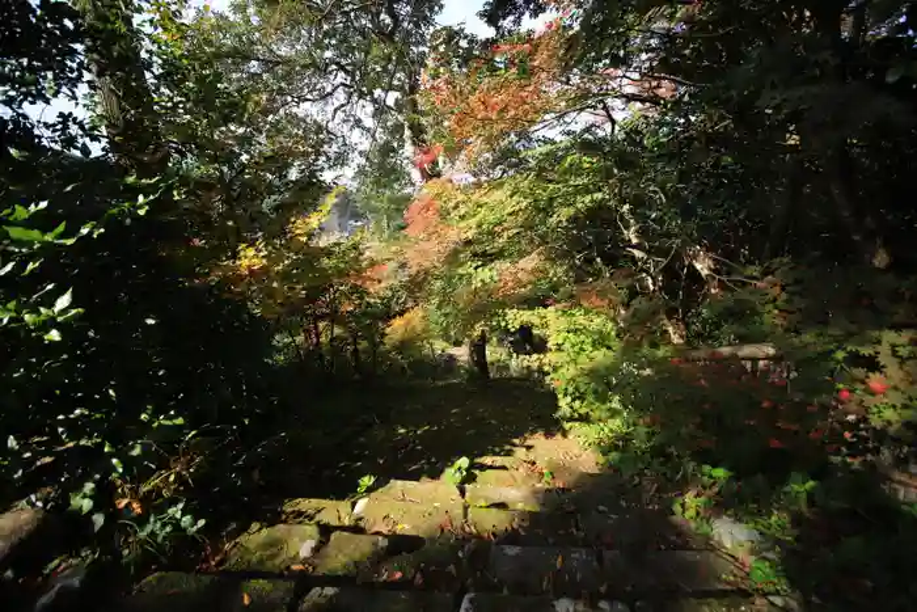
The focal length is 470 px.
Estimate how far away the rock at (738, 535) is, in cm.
255.1
